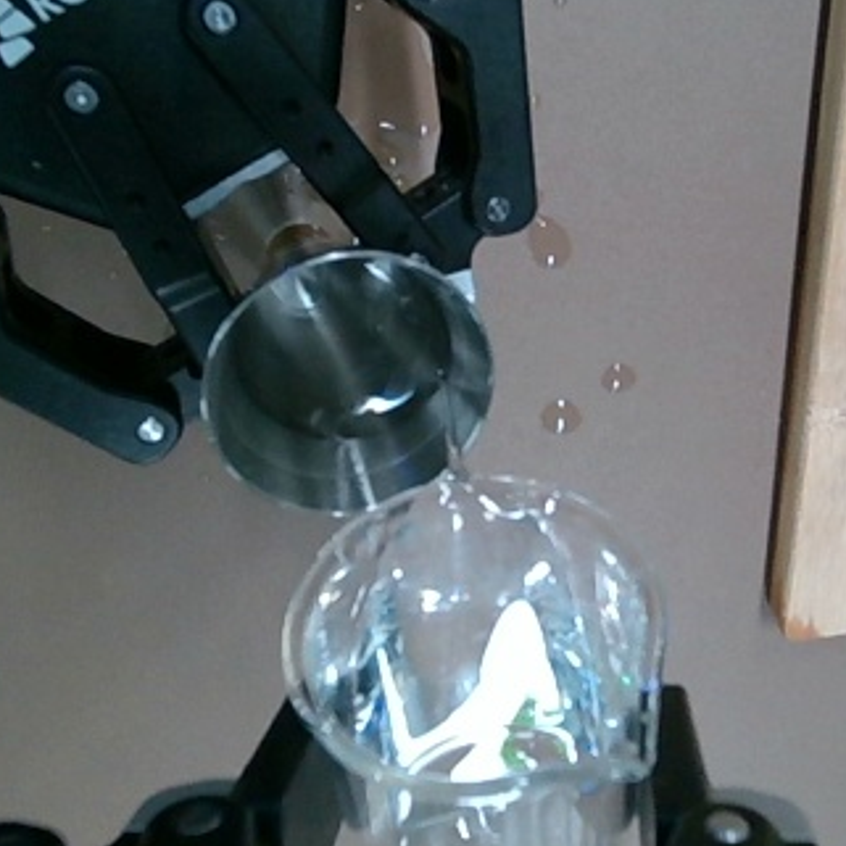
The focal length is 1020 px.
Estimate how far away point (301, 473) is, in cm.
16.2
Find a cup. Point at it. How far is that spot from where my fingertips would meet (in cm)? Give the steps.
Where the fingertips would meet: pixel (495, 740), depth ≈ 16.4 cm
Cup: pixel (478, 628), depth ≈ 14.2 cm
Forward = object depth - fingertip depth = 14.2 - 16.4 = -2.2 cm
Right of the fingertips ≈ -0.1 cm
Down from the fingertips ≈ -2.3 cm
Distance = √(forward² + right² + down²) = √((-2.2)² + (-0.1)² + (-2.3)²) = 3.2 cm
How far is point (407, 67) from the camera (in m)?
0.269
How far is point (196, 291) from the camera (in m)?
0.155
